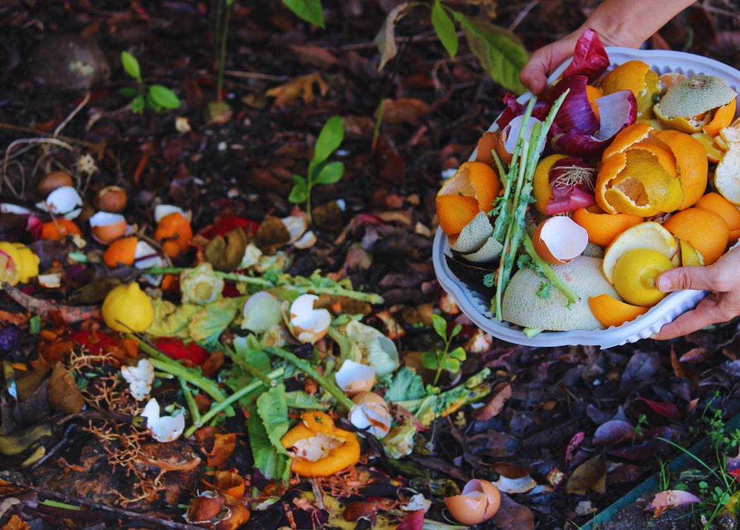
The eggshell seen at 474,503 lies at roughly 23.3in from the camera.
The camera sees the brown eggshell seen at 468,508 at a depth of 23.4in.
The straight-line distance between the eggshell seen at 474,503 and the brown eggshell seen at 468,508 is 0.3in.
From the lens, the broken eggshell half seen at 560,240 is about 21.5in away.
